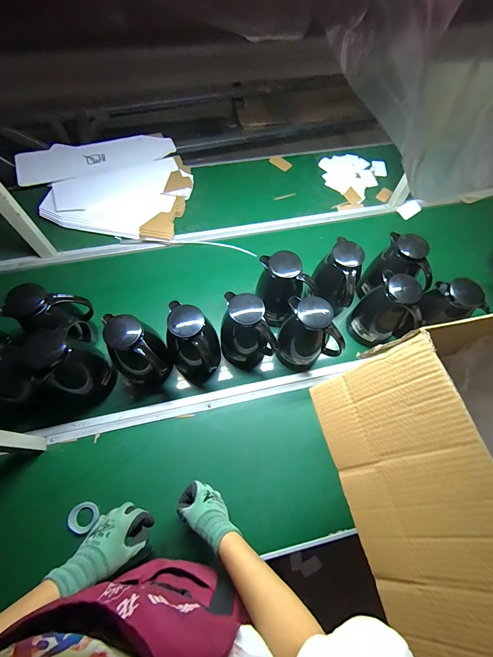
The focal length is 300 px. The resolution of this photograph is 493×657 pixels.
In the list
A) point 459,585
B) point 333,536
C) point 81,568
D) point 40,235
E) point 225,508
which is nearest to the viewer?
point 459,585

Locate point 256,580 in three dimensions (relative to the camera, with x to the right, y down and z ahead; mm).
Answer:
(14, 359, 426)

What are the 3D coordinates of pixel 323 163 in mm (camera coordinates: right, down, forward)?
(302, -651, 1181)

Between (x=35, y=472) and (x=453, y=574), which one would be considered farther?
(x=35, y=472)

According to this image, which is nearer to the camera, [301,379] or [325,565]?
[301,379]

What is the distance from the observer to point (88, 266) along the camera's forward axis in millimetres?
988

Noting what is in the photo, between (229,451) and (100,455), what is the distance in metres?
0.310

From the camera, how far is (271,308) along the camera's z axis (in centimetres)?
80.5

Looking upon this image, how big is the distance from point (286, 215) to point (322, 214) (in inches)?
5.14

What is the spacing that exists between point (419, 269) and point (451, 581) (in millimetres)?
650

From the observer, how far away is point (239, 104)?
91.54 inches

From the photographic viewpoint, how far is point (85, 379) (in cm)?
71.2

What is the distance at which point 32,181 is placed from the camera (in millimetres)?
967

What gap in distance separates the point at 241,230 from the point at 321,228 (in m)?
0.280

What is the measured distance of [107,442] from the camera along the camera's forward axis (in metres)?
0.729

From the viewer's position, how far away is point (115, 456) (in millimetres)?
719

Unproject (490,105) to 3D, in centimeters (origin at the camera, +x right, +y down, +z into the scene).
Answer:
(14.9, -13.6, 18.3)

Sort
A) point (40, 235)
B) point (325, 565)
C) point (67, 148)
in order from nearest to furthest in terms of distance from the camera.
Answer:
point (40, 235)
point (67, 148)
point (325, 565)

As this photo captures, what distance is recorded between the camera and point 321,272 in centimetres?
81.1

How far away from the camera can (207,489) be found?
1.957 feet

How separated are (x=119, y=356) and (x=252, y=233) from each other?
2.029 feet

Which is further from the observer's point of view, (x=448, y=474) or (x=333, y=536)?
(x=333, y=536)

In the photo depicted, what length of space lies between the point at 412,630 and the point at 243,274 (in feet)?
2.941
